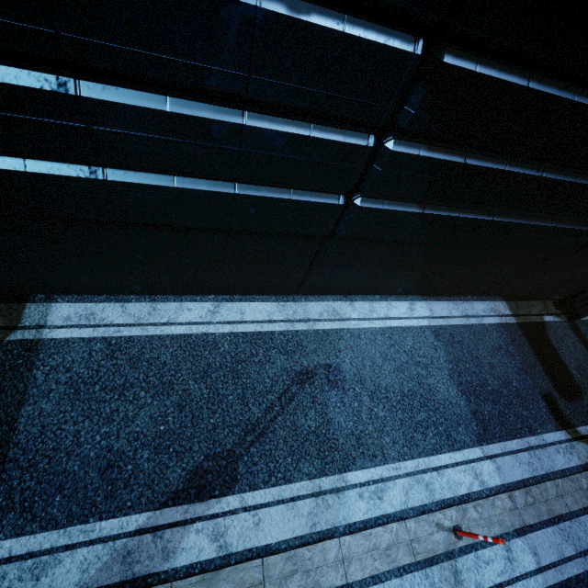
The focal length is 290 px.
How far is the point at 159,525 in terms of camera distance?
14.0ft

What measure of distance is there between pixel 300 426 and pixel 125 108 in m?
5.30

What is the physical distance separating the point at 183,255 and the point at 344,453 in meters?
4.62

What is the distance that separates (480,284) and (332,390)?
5.20 m

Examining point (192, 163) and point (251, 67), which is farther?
point (192, 163)

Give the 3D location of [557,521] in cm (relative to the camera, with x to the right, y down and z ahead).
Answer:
(522, 451, 583)

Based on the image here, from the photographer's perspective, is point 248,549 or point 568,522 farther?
point 568,522

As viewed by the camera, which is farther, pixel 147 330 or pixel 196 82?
pixel 147 330

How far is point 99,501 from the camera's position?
423cm

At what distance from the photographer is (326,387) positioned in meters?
6.00

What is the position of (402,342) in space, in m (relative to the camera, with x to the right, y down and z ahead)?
(2.62, 1.16, 7.07)

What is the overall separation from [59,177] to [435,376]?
24.9 feet

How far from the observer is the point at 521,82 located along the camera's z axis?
3195 millimetres

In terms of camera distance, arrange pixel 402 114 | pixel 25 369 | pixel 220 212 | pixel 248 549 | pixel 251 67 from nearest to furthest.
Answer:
pixel 251 67 → pixel 402 114 → pixel 220 212 → pixel 248 549 → pixel 25 369

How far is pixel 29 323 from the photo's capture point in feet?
17.0

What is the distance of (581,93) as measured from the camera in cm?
346

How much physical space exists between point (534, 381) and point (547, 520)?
3031mm

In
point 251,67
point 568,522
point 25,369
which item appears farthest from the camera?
point 568,522

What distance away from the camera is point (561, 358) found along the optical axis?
8.19m

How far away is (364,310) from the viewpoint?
7262mm

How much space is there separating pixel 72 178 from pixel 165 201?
3.25ft

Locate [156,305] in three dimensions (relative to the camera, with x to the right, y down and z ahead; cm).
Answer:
(-278, 23, 596)

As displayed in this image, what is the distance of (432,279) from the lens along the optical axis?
23.9ft
